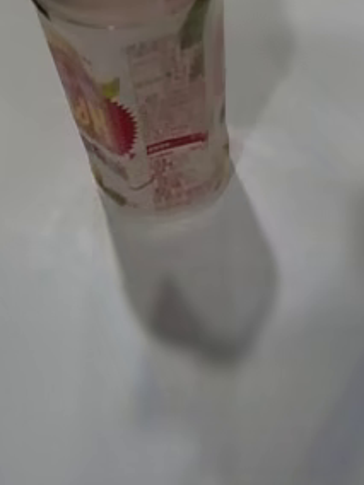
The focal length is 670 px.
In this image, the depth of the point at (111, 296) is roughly 317 millimetres.
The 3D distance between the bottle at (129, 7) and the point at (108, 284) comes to 152 millimetres.
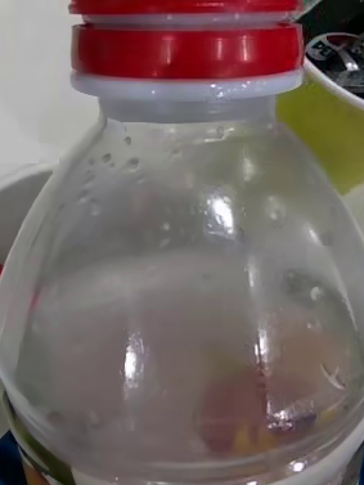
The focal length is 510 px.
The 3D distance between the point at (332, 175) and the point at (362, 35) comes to 114 millimetres.
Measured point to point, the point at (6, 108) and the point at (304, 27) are 294 millimetres apart.
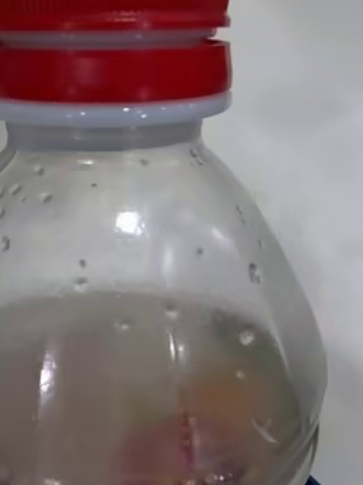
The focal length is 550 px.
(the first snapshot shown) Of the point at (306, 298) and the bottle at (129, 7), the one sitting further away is the point at (306, 298).
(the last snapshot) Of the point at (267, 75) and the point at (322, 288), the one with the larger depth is the point at (267, 75).
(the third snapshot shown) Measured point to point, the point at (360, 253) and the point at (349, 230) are 19 millimetres apart.
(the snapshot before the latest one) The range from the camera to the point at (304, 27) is 391 millimetres.
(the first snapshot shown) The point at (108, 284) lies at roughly 320 millimetres from the camera.
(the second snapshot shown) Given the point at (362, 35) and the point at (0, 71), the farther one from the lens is the point at (0, 71).
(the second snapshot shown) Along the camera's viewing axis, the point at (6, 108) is 507 millimetres out.
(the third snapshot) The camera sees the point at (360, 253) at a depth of 435 millimetres.
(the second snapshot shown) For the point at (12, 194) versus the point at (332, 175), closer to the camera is the point at (12, 194).
